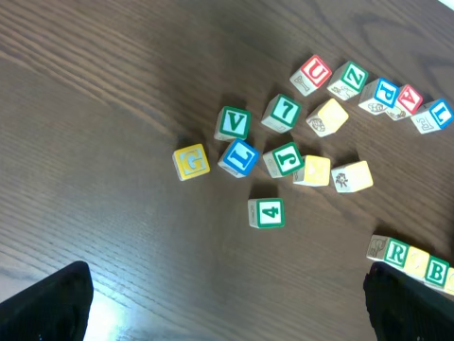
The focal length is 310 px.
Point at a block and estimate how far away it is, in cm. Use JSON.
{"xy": [191, 165], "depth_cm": 31.0}
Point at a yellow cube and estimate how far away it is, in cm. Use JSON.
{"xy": [328, 117], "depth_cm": 34.9}
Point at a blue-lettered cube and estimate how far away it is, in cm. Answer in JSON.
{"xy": [239, 157], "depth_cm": 32.2}
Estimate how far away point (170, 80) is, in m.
0.344
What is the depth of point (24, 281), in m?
0.295
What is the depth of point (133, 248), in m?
0.320
